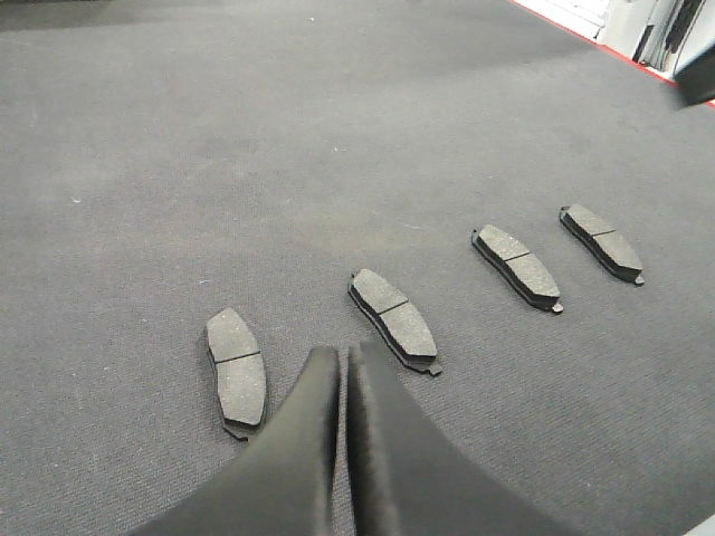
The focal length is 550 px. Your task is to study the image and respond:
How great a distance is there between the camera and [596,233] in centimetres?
54.9

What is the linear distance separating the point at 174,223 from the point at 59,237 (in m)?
0.095

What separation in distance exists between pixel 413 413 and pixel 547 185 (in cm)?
58.8

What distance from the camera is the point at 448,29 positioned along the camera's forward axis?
0.986 metres

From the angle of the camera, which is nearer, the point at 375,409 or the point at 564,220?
the point at 375,409

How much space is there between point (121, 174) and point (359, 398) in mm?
525

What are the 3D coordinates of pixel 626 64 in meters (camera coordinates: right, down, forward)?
(0.474, -0.309, 0.945)

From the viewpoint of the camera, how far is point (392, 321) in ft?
1.429

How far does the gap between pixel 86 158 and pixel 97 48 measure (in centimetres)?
28.2

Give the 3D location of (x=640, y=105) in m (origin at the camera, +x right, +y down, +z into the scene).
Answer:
(0.434, -0.208, 0.823)

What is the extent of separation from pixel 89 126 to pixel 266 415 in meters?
0.420

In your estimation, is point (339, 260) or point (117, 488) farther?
point (339, 260)

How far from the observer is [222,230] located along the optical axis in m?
0.511

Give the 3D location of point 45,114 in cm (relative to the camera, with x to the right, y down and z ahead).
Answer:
(-34.1, -14.9, 63.0)

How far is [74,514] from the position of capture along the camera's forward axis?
31.7cm

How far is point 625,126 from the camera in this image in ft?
2.509

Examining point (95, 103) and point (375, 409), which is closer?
point (375, 409)

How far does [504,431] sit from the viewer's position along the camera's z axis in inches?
15.32

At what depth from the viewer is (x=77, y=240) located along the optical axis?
18.97 inches

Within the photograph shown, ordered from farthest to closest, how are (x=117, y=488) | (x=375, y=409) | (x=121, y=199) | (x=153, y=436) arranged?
(x=121, y=199) → (x=153, y=436) → (x=117, y=488) → (x=375, y=409)

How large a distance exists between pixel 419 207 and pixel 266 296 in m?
0.200

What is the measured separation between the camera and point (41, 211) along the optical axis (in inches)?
19.90

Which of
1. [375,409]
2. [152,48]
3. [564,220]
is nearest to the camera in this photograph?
[375,409]
